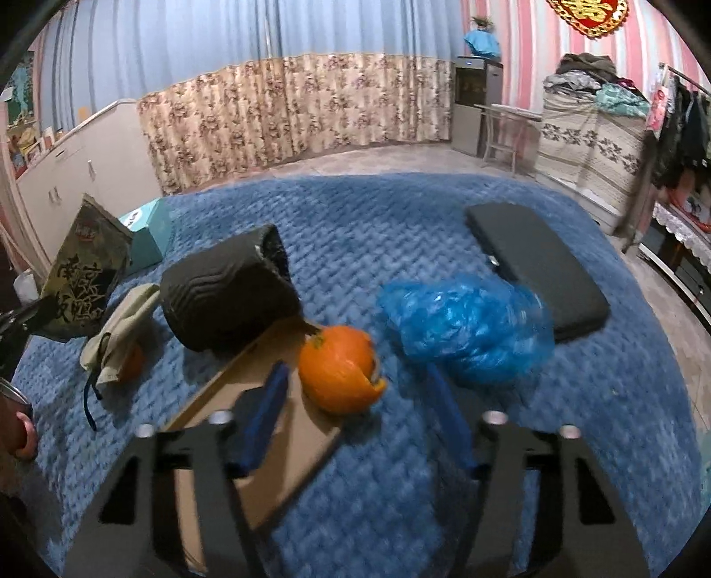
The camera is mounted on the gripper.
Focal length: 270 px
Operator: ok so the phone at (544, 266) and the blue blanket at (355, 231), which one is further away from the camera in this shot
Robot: The blue blanket
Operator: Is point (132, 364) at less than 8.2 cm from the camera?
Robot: Nope
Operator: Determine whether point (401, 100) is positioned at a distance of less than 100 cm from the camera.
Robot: Nope
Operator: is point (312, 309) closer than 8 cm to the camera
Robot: Nope
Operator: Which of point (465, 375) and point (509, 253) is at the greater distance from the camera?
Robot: Point (509, 253)
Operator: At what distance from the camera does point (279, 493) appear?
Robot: About 9.5 cm
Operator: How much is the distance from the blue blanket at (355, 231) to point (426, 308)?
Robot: About 13.6 cm
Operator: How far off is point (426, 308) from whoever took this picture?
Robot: About 12.6 cm
